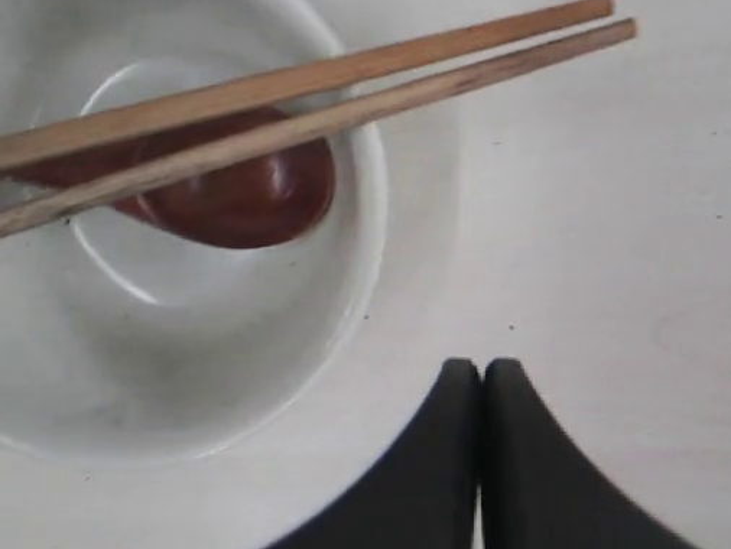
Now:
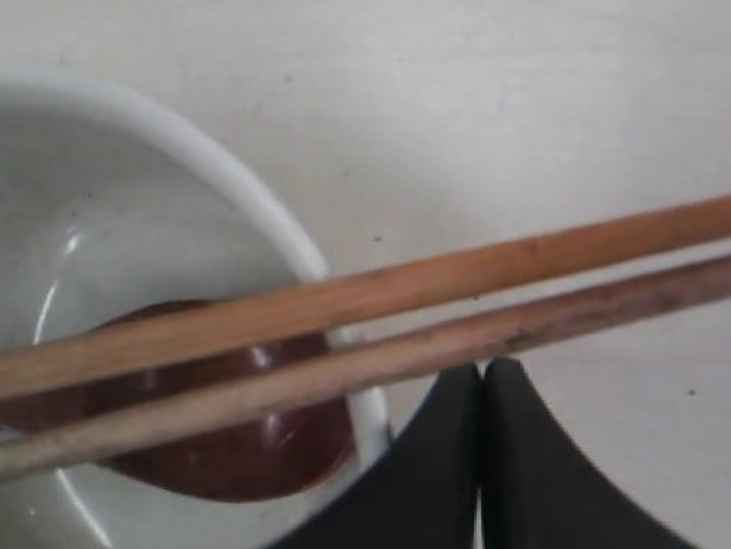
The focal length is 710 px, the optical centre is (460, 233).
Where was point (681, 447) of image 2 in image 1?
[490, 194]
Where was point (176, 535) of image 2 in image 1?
[138, 289]
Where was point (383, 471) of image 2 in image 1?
on the gripper
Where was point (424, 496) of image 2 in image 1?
on the gripper
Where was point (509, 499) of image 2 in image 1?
on the gripper
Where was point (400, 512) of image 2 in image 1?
on the gripper
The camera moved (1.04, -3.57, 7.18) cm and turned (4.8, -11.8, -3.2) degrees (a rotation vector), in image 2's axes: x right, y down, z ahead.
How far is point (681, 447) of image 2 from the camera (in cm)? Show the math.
Same point in image 1: (490, 194)
Lens distortion: small
Corrected for the turn = (490, 194) rotated by (-4.8, 11.8, 3.2) degrees = (640, 259)
Disparity in y = 259 − 447 = -188 px
Pixels from centre = 259 − 233 = 26 px
Depth = (focal length × move down − pixels from centre × move ahead) ÷ disparity = (710 × (-3.57) − 26 × 7.18) ÷ (-188) = (-2534.7 − 186.68) ÷ (-188) = -2721.38 ÷ (-188) = 14.5 cm
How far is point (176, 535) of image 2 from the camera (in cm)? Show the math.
Same point in image 1: (138, 289)
Lens distortion: small
Corrected for the turn = (138, 289) rotated by (-4.8, 11.8, 3.2) degrees = (295, 331)
Disparity in y = 331 − 535 = -204 px
Pixels from centre = 331 − 233 = 98 px
Depth = (focal length × move down − pixels from centre × move ahead) ÷ disparity = (710 × (-3.57) − 98 × 7.18) ÷ (-204) = (-2534.7 − 703.64) ÷ (-204) = -3238.34 ÷ (-204) = 15.9 cm
